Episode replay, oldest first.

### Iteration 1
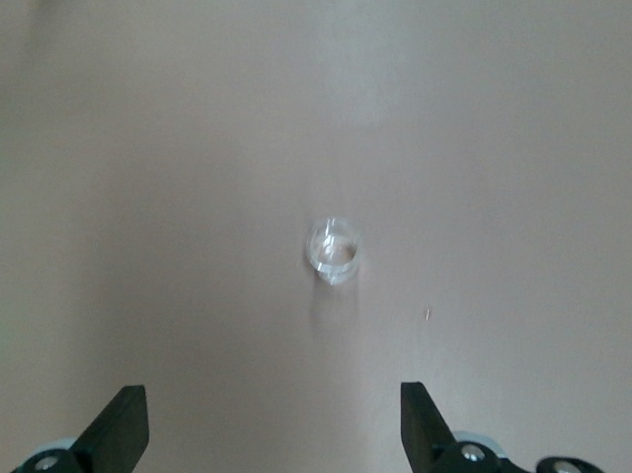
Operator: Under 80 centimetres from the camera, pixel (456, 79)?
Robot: Yes
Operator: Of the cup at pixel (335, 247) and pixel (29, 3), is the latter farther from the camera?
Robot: Yes
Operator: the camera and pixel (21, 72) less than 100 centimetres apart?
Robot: Yes

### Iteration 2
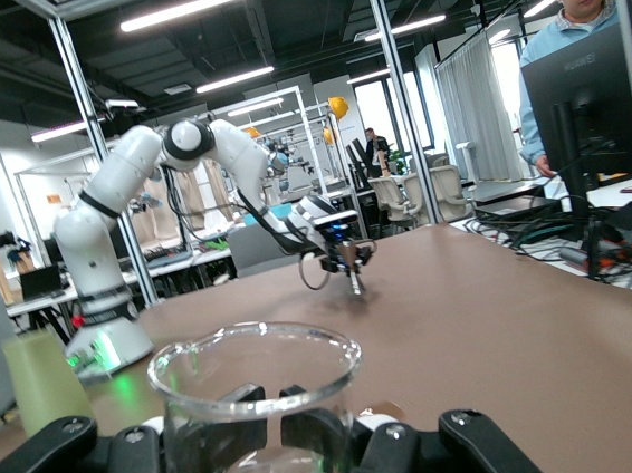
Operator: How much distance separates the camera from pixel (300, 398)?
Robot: Approx. 9.9 centimetres
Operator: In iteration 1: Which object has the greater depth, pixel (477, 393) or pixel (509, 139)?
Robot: Pixel (509, 139)
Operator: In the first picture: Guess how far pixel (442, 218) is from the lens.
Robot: Approx. 45.4 centimetres

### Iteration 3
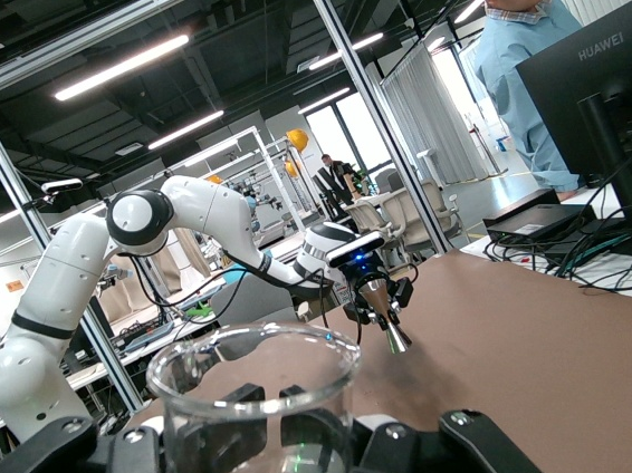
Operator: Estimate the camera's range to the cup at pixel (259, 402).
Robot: Approx. 9.8 centimetres
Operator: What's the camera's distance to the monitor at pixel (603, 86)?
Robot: Approx. 86.4 centimetres

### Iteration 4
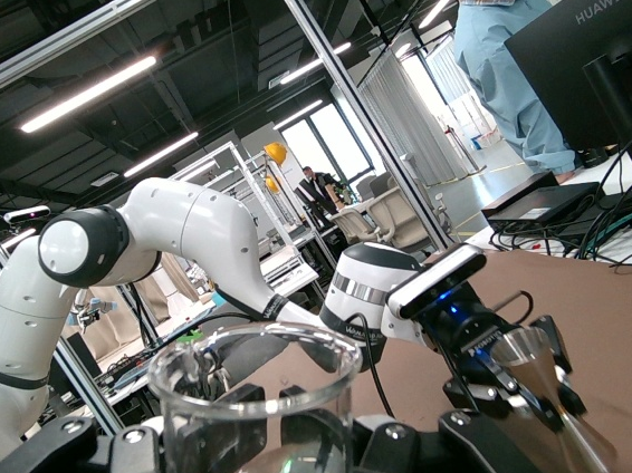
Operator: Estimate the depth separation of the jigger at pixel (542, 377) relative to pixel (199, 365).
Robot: Approx. 24.1 centimetres

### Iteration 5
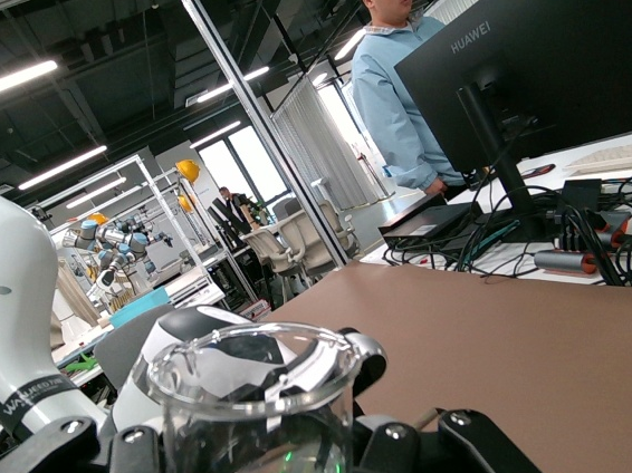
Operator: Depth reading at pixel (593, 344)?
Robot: Approx. 49.4 centimetres
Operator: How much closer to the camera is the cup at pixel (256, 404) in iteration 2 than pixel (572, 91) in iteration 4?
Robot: 82.9 centimetres
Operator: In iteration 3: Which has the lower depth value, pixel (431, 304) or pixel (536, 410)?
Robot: Pixel (536, 410)
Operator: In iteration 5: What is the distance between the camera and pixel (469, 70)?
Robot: Approx. 87.8 centimetres
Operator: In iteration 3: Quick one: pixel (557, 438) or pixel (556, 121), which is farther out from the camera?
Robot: Pixel (556, 121)
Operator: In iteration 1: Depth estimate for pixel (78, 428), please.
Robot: Approx. 42.0 centimetres
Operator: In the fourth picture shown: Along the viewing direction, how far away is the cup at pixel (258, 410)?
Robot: Approx. 10.2 centimetres
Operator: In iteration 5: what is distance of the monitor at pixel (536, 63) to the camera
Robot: Approx. 75.9 centimetres
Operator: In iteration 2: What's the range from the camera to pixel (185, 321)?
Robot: Approx. 129.2 centimetres
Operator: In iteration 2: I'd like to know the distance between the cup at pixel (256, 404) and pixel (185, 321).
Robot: Approx. 127.3 centimetres
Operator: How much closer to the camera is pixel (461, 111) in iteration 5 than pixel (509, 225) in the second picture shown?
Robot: 30.2 centimetres
